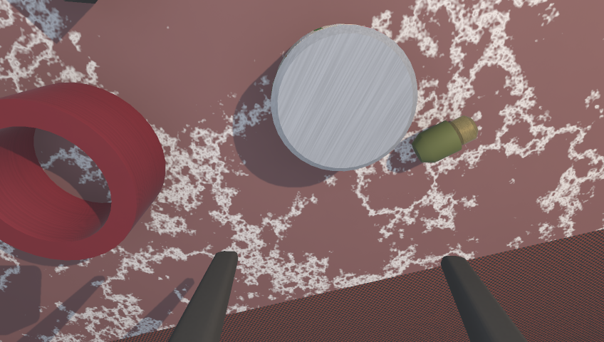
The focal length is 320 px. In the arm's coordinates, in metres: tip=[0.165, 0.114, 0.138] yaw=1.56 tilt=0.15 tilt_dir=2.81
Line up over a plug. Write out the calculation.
Plug: pixel (444, 139)
Where the gripper would land: (317, 143)
Gap right in the image ≈ 0.083 m
Gap up in the image ≈ -0.002 m
Image right, in the arm's axes = (cos(yaw), sin(yaw)) = (cos(1.56), sin(1.56)) = (0.011, 1.000)
Image up, in the arm's axes = (-sin(yaw), cos(yaw)) = (-1.000, 0.011)
Move = gap right × image right + gap up × image up = 0.083 × (0.011, 1.000) + (-0.002) × (-1.000, 0.011) = (0.003, 0.083) m
Goal = tip + move = (0.165, 0.114) + (0.003, 0.083) = (0.168, 0.197) m
Length of the move = √(0.003² + 0.083²) = 0.083 m
Lined up before the move (within 0.02 m)? 0.083 ≥ 0.02, so no
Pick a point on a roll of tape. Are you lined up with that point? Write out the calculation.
Roll of tape: pixel (105, 140)
Where the gripper would land: (317, 143)
Gap right in the image ≈ -0.116 m
Gap up in the image ≈ 0.008 m
Image right, in the arm's axes = (cos(yaw), sin(yaw)) = (cos(1.56), sin(1.56)) = (0.011, 1.000)
Image up, in the arm's axes = (-sin(yaw), cos(yaw)) = (-1.000, 0.011)
Move = gap right × image right + gap up × image up = -0.116 × (0.011, 1.000) + 0.008 × (-1.000, 0.011) = (-0.009, -0.116) m
Goal = tip + move = (0.165, 0.114) + (-0.009, -0.116) = (0.156, -0.002) m
Length of the move = √((-0.009)² + (-0.116)²) = 0.116 m
Lined up (within 0.02 m)? 0.116 ≥ 0.02, so no
